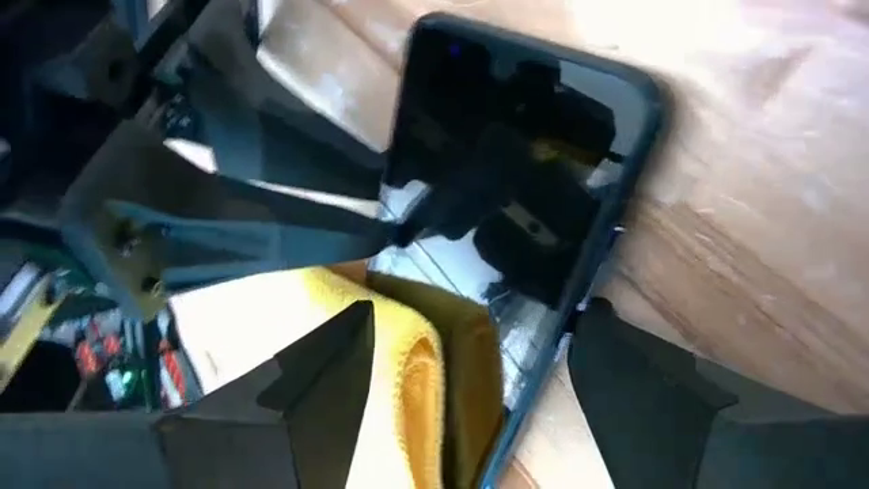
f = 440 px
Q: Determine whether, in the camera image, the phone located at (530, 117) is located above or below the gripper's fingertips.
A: Above
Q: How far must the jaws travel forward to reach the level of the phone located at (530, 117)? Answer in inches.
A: 0.6in
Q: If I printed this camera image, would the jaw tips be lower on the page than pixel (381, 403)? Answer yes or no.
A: No
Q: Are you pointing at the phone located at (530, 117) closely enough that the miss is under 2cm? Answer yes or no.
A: No
